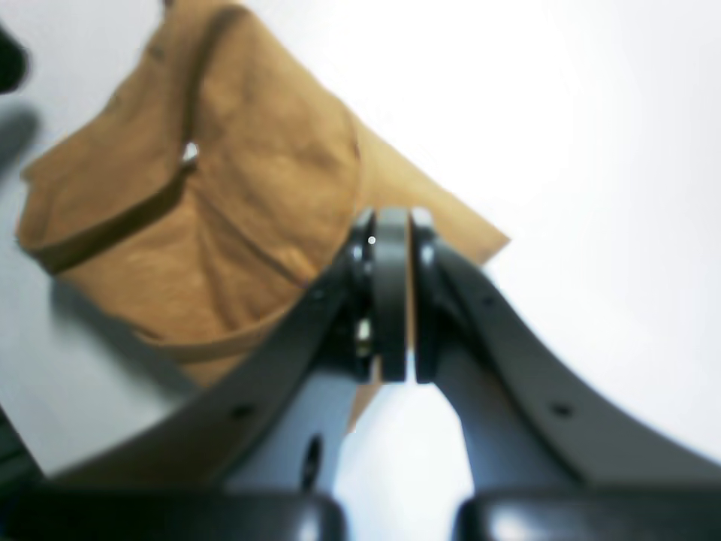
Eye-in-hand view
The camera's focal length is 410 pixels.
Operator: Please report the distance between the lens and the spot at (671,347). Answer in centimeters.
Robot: Maybe 23.5 cm.
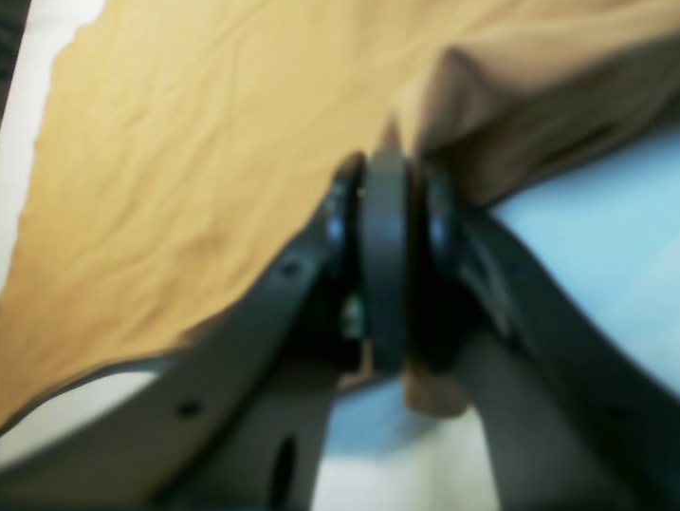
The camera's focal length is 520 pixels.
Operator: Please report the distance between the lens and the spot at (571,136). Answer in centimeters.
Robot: Maybe 13.3 cm.
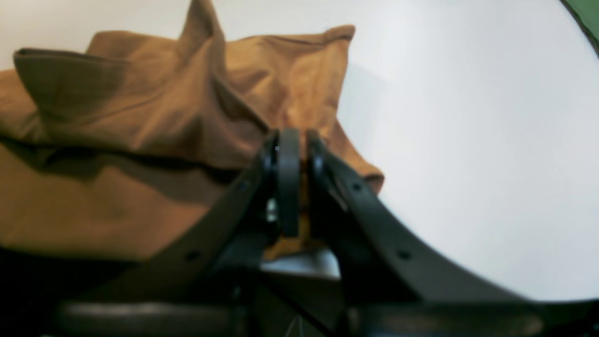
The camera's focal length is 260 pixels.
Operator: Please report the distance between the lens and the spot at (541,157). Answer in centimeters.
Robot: Maybe 18.1 cm.
